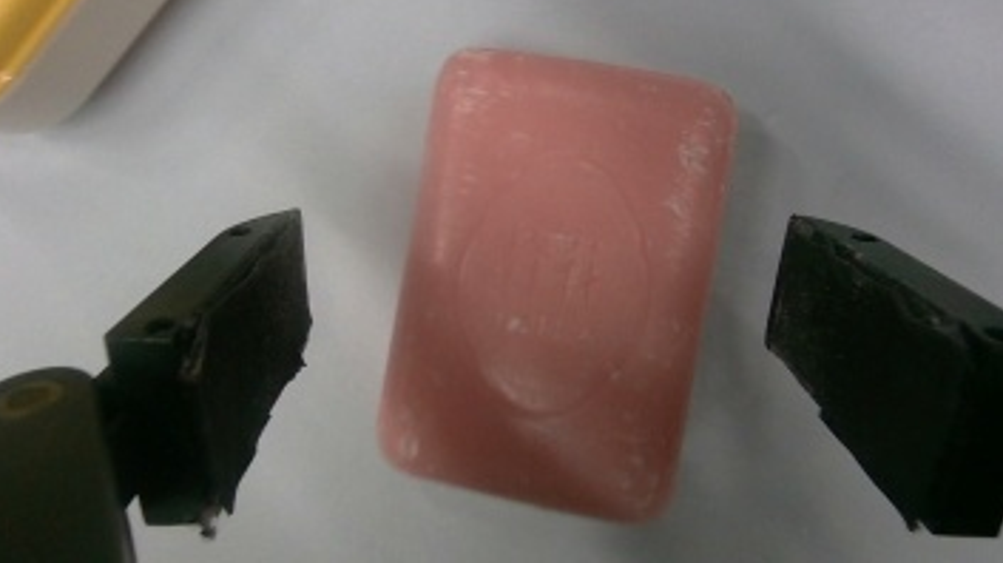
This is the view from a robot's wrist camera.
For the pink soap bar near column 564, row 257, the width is 0.051 meters.
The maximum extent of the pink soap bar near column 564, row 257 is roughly 0.075 meters.
